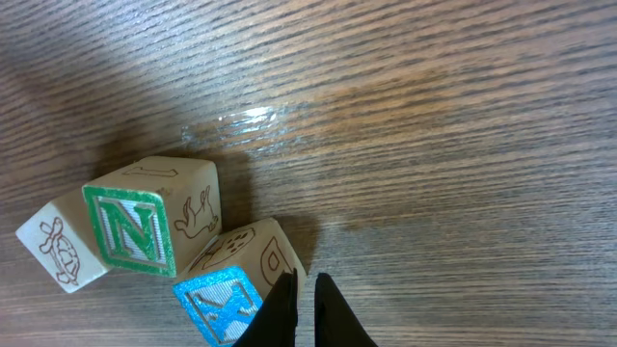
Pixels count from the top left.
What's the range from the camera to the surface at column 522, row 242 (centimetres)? roughly 9.8 centimetres
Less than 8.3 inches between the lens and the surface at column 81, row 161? yes
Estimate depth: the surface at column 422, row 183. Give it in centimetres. roughly 9.9 centimetres
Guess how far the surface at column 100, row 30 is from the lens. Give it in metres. roughly 0.108 metres
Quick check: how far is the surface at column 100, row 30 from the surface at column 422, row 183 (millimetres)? roughly 121 millimetres
